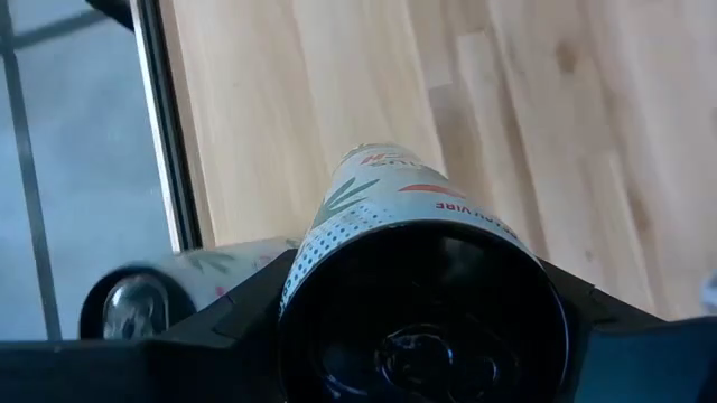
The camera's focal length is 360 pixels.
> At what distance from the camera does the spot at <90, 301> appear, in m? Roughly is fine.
~0.15 m
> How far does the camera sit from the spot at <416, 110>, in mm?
~277 mm
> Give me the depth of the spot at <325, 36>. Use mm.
~292 mm
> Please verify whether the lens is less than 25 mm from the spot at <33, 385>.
no
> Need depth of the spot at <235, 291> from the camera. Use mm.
~77 mm
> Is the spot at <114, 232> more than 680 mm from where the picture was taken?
yes
